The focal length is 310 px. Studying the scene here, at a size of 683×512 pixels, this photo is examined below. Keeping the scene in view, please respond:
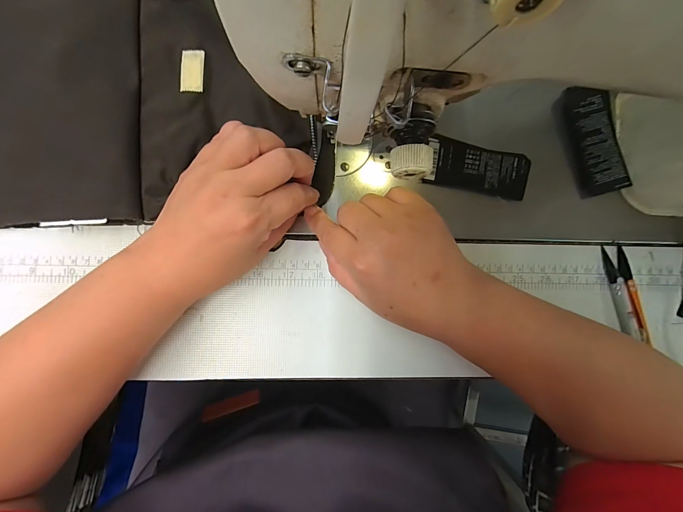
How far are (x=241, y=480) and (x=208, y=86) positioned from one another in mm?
310

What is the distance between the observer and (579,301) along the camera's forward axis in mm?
277

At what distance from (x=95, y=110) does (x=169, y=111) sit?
0.186 ft

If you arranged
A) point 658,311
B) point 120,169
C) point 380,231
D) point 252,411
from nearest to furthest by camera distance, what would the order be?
point 380,231
point 120,169
point 658,311
point 252,411

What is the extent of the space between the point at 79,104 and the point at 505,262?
38.1 centimetres

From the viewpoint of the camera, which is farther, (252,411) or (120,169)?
(252,411)

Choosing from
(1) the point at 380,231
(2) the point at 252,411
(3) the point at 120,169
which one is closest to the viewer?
(1) the point at 380,231

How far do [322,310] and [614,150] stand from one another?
0.294 m

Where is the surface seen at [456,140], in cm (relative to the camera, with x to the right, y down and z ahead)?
(10.1, -10.2, 27.3)

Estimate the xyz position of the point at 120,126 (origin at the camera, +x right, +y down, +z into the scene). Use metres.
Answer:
(-0.181, -0.106, 0.252)

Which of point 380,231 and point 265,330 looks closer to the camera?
point 380,231

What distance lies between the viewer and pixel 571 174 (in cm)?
28.0

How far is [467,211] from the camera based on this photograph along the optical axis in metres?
0.280

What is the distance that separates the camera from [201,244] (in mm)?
199

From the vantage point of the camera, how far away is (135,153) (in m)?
0.253

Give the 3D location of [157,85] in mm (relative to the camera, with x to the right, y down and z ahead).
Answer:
(-155, -144, 260)

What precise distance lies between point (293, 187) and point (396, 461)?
214 mm

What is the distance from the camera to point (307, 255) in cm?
26.8

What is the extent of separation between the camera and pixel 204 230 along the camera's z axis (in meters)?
0.199

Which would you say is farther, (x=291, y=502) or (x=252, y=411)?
(x=252, y=411)

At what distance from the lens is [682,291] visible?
27.4cm

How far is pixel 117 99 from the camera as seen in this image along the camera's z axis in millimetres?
254

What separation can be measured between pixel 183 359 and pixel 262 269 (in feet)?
0.325
